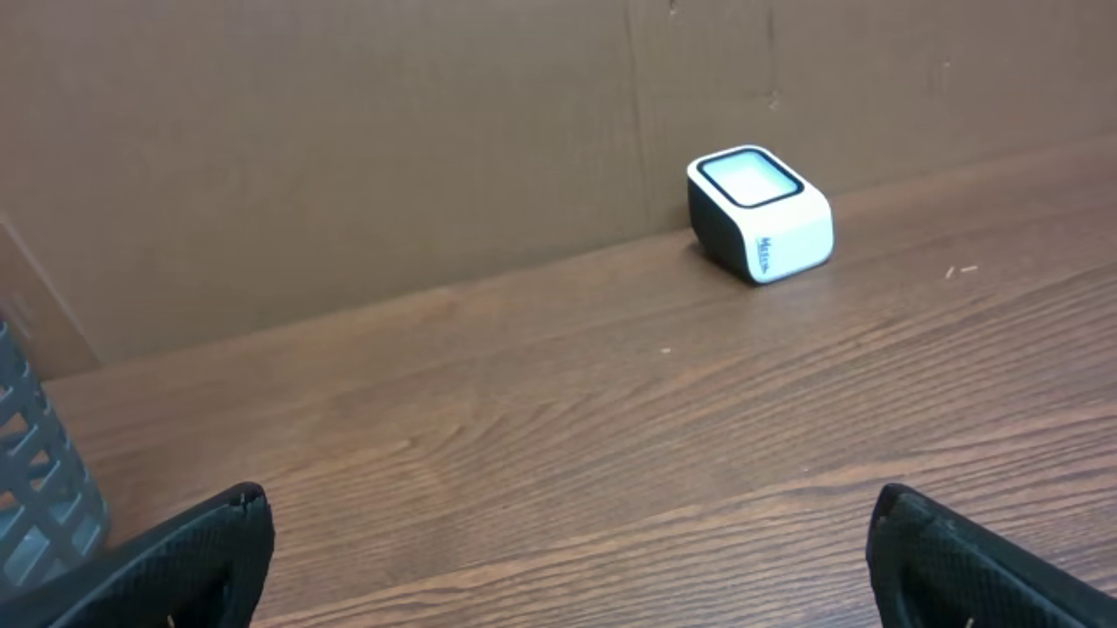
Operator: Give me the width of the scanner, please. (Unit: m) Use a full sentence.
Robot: Edge to edge, the scanner spans 0.117 m.
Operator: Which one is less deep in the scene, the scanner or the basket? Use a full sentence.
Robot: Checking the scanner against the basket, the one with less depth is the basket.
